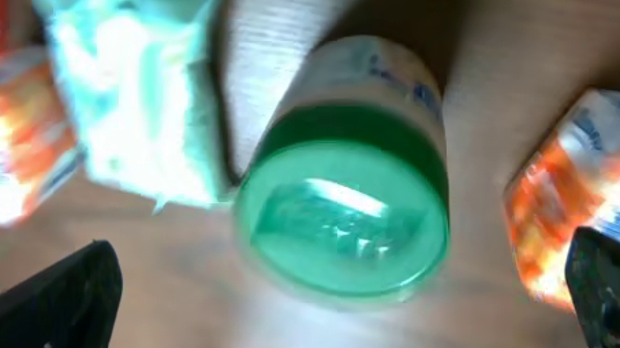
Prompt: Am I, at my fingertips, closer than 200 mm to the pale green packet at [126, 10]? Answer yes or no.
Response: Yes.

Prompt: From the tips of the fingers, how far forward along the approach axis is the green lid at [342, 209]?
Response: Around 39 mm.

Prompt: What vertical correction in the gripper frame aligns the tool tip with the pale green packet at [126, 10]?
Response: Up by 33 mm.

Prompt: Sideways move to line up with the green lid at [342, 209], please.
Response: Right by 3 mm.

